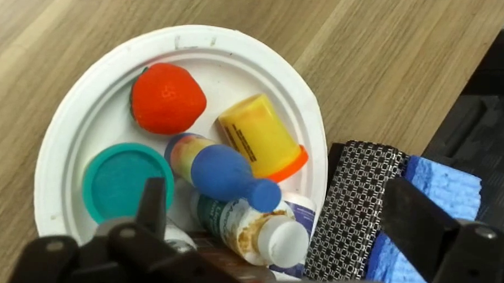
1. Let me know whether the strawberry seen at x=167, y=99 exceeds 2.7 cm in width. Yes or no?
yes
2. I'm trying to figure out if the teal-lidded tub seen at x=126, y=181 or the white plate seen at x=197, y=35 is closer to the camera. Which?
the teal-lidded tub
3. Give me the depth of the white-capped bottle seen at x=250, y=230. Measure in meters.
approx. 0.229 m
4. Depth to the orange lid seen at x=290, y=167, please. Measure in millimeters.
approx. 272 mm
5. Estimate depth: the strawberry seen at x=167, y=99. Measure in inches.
approx. 9.4 in
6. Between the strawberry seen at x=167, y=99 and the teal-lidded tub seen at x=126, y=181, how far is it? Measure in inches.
approx. 2.1 in
